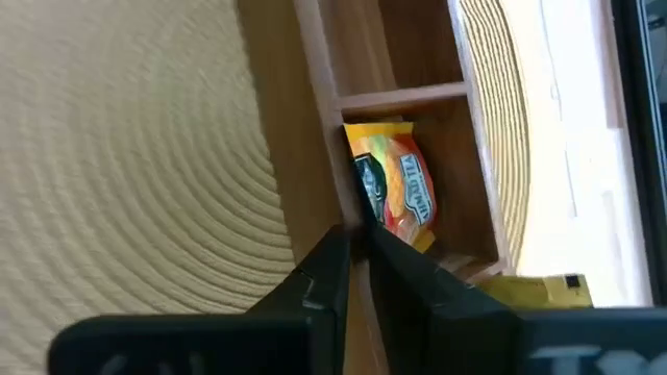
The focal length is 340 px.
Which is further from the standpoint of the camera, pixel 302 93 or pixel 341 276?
pixel 302 93

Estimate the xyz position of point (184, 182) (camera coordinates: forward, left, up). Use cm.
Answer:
(13.0, 5.6, 0.2)

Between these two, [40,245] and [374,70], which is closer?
[40,245]

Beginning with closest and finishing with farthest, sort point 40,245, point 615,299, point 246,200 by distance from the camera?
1. point 40,245
2. point 246,200
3. point 615,299

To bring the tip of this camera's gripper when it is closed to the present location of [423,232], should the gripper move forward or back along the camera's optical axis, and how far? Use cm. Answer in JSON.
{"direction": "forward", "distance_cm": 4.3}

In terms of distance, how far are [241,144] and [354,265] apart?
0.073 metres

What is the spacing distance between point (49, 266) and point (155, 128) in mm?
56

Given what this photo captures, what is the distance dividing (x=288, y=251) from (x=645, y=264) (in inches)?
15.69

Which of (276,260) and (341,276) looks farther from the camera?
(276,260)

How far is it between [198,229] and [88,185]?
39 millimetres

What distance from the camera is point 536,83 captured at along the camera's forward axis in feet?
0.856

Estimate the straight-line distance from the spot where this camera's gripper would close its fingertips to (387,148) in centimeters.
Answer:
4.7

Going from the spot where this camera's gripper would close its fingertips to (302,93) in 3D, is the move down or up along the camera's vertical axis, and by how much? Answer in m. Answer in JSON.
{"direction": "up", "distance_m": 0.050}

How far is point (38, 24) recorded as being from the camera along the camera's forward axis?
0.359ft

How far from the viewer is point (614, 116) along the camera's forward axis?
33.0 centimetres

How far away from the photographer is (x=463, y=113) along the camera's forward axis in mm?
141

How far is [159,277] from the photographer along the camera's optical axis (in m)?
0.124

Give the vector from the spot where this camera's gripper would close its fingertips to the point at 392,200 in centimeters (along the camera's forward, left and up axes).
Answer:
(2.7, -1.3, 1.3)

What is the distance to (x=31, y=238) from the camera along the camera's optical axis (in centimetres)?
10.6

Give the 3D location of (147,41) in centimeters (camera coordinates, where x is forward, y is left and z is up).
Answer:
(12.5, 6.9, 5.4)

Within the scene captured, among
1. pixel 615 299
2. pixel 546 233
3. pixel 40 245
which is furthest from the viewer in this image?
pixel 615 299

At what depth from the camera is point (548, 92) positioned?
26.9 centimetres

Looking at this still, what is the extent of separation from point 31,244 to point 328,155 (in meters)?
0.097

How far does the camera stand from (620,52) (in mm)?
339

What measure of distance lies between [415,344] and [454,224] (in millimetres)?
96

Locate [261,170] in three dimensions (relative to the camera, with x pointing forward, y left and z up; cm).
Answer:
(14.5, 3.1, 0.7)

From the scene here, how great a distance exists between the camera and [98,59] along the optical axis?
117mm
